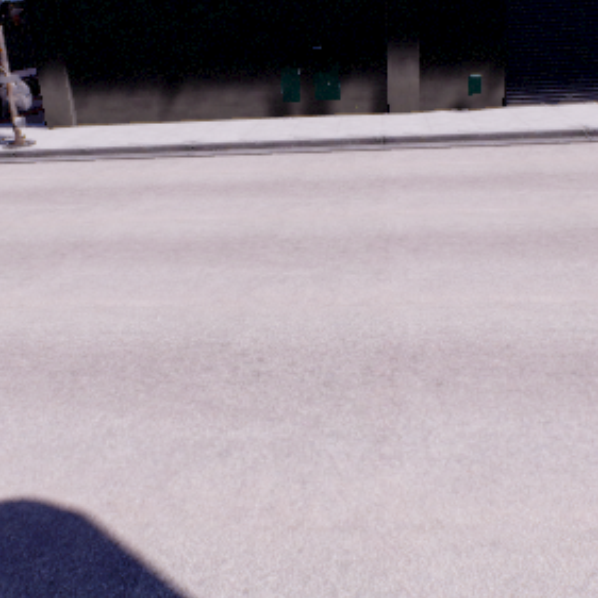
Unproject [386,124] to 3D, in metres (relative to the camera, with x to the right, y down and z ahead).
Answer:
(2.46, -4.96, 18.77)

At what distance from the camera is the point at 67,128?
2150cm

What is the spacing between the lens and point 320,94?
803 inches

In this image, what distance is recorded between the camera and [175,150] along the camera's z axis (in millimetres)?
17743

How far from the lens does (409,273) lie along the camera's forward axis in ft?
30.1

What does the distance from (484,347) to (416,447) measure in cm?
189

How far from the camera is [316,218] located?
38.6 feet

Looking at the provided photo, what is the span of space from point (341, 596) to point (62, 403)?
348 centimetres

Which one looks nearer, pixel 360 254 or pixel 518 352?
pixel 518 352

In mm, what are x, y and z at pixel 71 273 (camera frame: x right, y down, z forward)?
(-3310, -409, 9912)

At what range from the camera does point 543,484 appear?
205 inches

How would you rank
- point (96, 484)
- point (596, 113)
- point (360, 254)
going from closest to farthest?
point (96, 484), point (360, 254), point (596, 113)

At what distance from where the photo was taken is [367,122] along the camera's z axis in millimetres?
19295

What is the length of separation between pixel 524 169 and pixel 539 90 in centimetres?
742

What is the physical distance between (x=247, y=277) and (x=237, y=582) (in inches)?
207

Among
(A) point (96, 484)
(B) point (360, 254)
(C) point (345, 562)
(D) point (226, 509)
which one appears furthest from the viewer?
(B) point (360, 254)

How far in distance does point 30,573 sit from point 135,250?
660 centimetres

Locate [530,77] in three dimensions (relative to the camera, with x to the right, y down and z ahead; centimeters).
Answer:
(701, -674, 2001)

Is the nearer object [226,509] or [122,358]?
[226,509]

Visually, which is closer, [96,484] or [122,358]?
[96,484]

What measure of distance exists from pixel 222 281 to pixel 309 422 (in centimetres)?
361

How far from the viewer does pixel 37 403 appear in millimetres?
6669

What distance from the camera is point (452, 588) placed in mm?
4394
